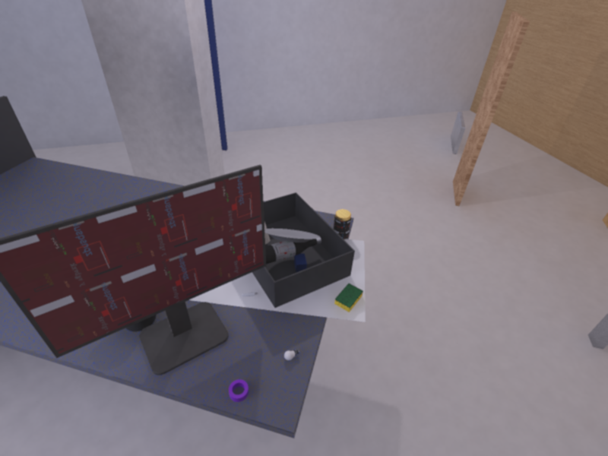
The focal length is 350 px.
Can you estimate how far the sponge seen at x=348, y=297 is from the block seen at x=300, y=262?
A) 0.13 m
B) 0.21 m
B

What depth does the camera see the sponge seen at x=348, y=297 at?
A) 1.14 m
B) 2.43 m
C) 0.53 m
A

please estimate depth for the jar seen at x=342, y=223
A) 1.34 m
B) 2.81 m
A

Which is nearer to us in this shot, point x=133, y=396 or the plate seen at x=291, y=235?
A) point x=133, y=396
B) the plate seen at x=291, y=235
B

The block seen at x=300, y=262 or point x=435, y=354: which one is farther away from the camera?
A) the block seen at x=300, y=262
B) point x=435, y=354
B

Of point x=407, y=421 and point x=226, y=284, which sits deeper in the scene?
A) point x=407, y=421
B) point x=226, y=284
A

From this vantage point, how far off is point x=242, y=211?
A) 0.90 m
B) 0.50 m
A

